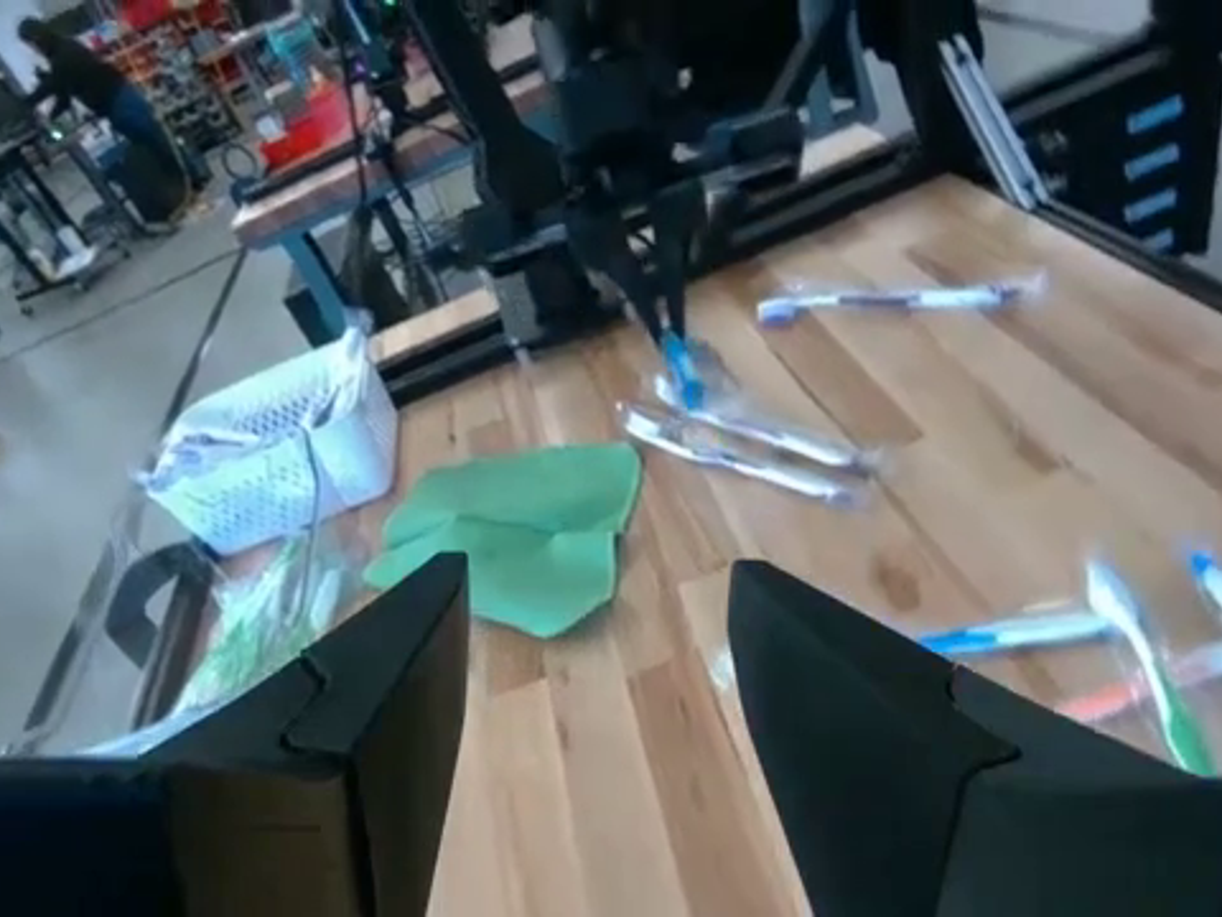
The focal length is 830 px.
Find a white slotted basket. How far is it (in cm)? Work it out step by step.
Pixel: (245, 505)
Endpoints: (161, 505), (391, 402)
Size in pixels = √((391 − 161)² + (505 − 402)²) = 252 px
True size ≈ 20.5 cm
Distance = focal length × true size ÷ size in pixels = 830 × 20.5 ÷ 252 = 67.5 cm
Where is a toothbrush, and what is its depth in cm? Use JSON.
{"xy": [1111, 597], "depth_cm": 36.2}
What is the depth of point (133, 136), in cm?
484.4
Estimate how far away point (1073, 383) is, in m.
0.488
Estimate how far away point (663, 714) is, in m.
0.429
